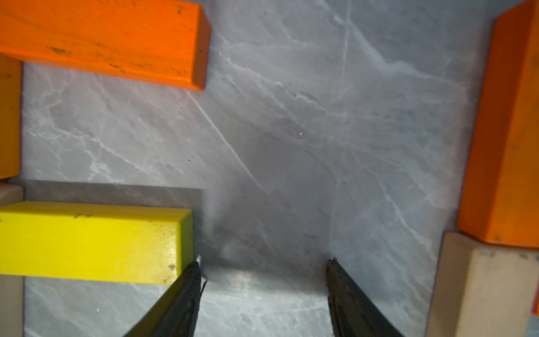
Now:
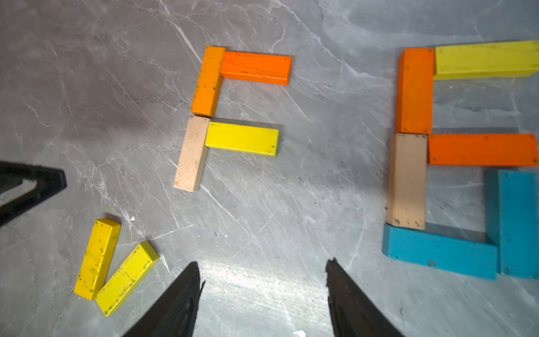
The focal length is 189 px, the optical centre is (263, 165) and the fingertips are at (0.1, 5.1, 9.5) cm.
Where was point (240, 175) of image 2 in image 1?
[112, 310]
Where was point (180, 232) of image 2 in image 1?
out of view
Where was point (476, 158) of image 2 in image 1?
out of view
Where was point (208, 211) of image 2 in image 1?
out of view
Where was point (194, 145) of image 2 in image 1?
out of view
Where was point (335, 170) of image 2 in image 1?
[319, 301]
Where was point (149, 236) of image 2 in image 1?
out of view
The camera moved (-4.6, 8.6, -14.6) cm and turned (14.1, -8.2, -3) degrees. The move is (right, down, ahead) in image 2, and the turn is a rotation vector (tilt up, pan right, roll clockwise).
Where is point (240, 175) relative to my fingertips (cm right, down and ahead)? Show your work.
In image 1: (112, 310)
Lens distortion: small
Corrected for the turn = (112, 310) rotated by (-14.1, 8.2, 3) degrees = (113, 368)
Shift in y = 368 - 175 = 193 px
Pixels from centre = 368 - 165 = 203 px
Depth = (focal length * move down - pixels from centre * move ahead) / shift = (189 * 8.6 - 203 * (-14.6)) / 193 = (1625.4 - (-2963.8)) / 193 = 4589.2 / 193 = 23.8 cm
Right of the camera = (x - centre x) * depth / focal length = (240 - 263) * 23.8 / 189 = -2.9 cm
Down from the camera = (y - centre y) * depth / focal length = (175 - 165) * 23.8 / 189 = 1.3 cm
Offset = (right, down, depth) - fingertips = (-2.9, 1.3, 23.8) - (0.1, 5.1, 9.5) = (-3.0, -3.8, 14.3) cm
If I closed now, would that point be between the fingertips? no
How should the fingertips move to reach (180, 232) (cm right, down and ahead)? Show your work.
In image 1: out of view, so can't triangulate
Estimated depth ≈ 24.9 cm
Right of the camera ≈ -11.0 cm
Down from the camera ≈ 8.3 cm
Offset = (right, down, depth) - fingertips = (-11.0, 8.3, 24.9) - (0.1, 5.1, 9.5) = (-11.1, 3.2, 15.4) cm
If I closed now, would that point be between the fingertips? no
